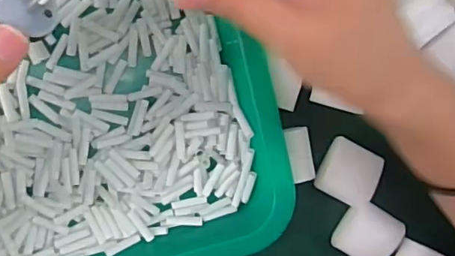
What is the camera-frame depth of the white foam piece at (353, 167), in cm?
33.0
